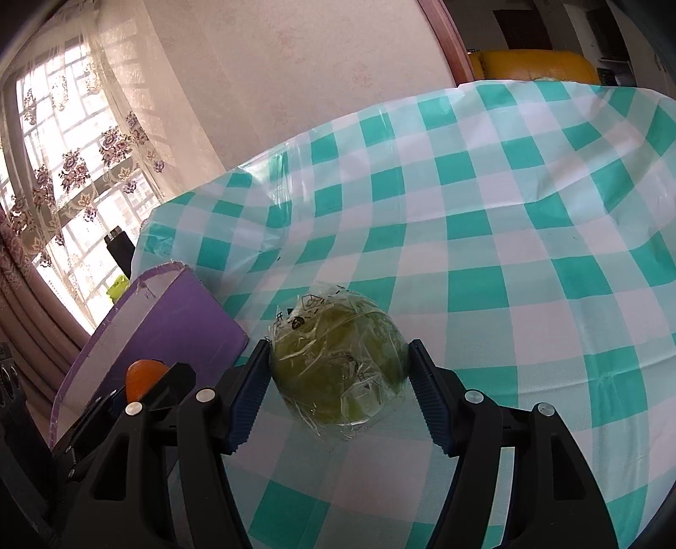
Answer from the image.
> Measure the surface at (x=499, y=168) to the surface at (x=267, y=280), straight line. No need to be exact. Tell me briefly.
Estimated: 396 millimetres.
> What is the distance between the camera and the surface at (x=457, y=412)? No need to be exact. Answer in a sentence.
It's 68 millimetres away.
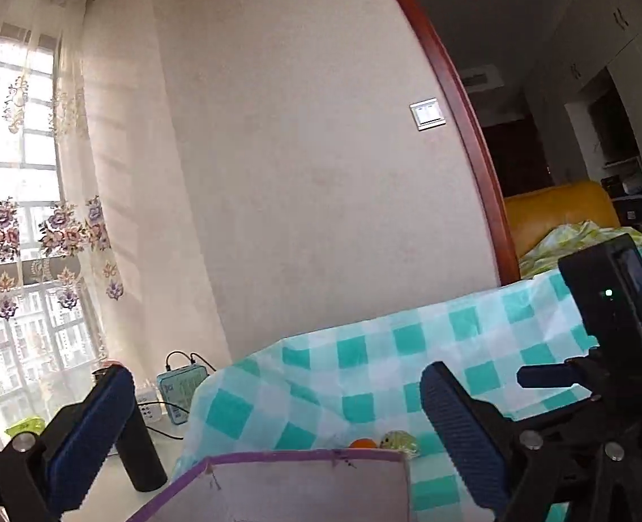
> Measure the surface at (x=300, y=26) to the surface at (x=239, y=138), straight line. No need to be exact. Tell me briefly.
Estimated: 473 millimetres.
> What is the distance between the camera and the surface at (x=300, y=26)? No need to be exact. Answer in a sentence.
It's 1038 millimetres away.
